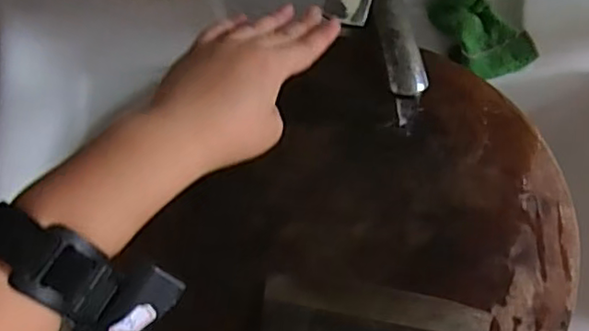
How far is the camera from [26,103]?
620 mm

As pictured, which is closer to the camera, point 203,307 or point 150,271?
point 150,271

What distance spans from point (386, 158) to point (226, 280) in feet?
0.552

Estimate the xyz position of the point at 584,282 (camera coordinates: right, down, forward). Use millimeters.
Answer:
(288, 116, 569)

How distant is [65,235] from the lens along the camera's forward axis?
31.4 cm

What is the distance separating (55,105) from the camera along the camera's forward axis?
25.36 inches

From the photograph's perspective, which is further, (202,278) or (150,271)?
(202,278)

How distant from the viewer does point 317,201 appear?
20.30 inches

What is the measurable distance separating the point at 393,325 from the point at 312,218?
113 mm

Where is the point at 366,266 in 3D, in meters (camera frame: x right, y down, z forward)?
(0.059, 0.081, 0.480)

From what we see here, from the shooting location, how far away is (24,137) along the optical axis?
618 millimetres

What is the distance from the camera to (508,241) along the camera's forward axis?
1.566 feet

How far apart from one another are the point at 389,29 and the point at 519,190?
0.172m

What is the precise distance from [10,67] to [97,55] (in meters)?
0.083

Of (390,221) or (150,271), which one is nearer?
(150,271)

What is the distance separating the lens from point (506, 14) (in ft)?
2.008

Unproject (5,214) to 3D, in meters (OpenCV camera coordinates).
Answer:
(-0.136, 0.025, 0.313)

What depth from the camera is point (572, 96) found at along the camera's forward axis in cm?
60.9

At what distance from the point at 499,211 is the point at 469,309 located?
0.293 ft

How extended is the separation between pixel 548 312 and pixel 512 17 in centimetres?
31.3

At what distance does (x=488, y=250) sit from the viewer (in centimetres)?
47.5
